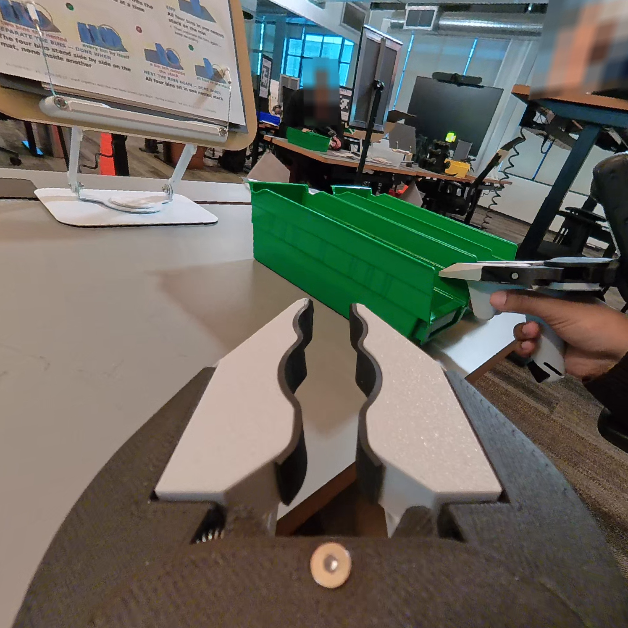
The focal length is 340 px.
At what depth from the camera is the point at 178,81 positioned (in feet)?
1.588

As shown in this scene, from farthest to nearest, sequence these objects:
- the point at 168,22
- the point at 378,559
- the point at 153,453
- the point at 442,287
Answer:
1. the point at 168,22
2. the point at 442,287
3. the point at 153,453
4. the point at 378,559

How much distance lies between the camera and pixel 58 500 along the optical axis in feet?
0.580

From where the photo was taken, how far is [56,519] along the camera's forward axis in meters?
0.169

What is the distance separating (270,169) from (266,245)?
267.4 cm

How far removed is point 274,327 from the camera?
113 millimetres

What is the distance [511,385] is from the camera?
5.331 feet

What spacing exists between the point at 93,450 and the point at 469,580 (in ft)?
0.733

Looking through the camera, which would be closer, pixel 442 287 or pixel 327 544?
pixel 327 544

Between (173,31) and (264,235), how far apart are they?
28.5cm

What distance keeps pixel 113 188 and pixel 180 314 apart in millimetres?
440

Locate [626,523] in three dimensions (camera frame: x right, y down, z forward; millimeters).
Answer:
(1074, 720, 1042)

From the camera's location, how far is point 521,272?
293 millimetres

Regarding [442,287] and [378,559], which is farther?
[442,287]

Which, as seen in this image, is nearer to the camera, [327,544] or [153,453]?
[327,544]

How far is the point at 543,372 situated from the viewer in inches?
12.63

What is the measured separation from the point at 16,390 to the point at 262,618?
0.266 m

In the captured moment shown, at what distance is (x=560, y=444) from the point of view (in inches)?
52.14

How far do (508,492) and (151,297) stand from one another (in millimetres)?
365

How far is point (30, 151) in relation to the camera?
139.98 inches

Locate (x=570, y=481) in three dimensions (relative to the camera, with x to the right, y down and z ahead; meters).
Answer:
(0.962, 0.627, 1.161)

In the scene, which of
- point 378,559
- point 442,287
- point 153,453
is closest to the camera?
point 378,559

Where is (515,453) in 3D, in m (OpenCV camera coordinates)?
(0.043, 0.030, 0.067)
